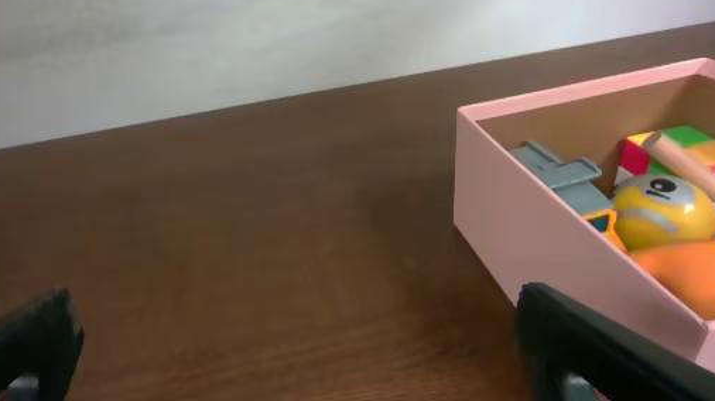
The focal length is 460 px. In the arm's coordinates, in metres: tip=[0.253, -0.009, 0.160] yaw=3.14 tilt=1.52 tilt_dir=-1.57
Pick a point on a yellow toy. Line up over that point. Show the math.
Yellow toy: pixel (664, 209)
Spot straight below the gripper: below the picture
Gap right in the picture ≈ 0.205 m
Gap up in the picture ≈ 0.153 m
Picture right, in the arm's axes = (cos(yaw), sin(yaw)) = (cos(3.14), sin(3.14)) = (-1.000, 0.002)
Picture up, in the arm's axes = (-sin(yaw), cos(yaw)) = (-0.002, -1.000)
Move = gap right * picture right + gap up * picture up = 0.205 * (-1.000, 0.002) + 0.153 * (-0.002, -1.000) = (-0.205, -0.153) m
New position = tip + move = (0.253, -0.009) + (-0.205, -0.153) = (0.048, -0.162) m
Distance to move = sqrt((-0.205)^2 + (-0.153)^2) = 0.256 m
Lined up before the move (within 0.02 m)? 0.256 >= 0.02, so no
